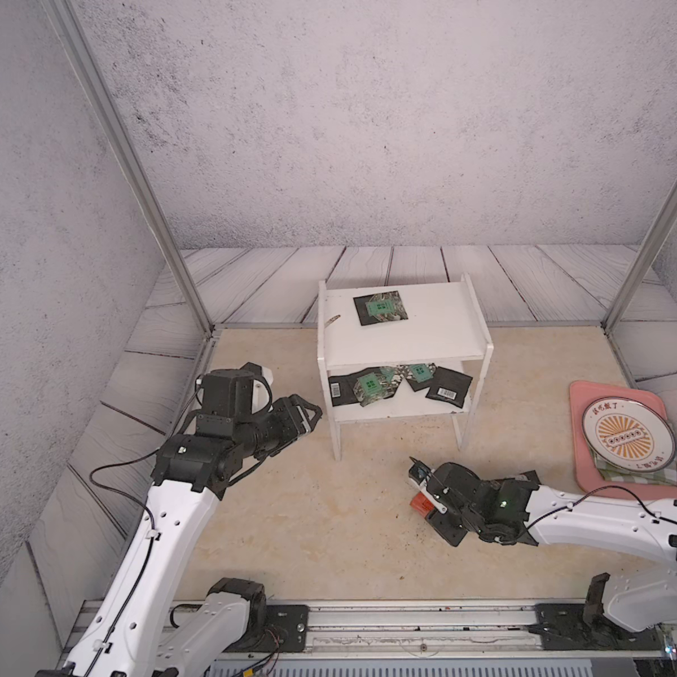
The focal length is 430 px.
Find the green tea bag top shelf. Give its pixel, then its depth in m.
(383, 306), 0.800 m
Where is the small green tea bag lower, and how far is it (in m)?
(420, 376), 0.910 m
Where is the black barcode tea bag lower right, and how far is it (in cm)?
(445, 386), 88.3 cm
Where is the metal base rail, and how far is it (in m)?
(347, 639), 0.739 m
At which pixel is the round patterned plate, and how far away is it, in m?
(626, 433), 0.986 m
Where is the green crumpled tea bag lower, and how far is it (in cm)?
(381, 384), 88.7 cm
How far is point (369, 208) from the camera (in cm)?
100.8
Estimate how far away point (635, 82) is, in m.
0.81
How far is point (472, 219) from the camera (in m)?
1.03
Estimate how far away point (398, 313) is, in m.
0.79
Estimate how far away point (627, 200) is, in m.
0.99
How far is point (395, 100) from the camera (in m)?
0.84
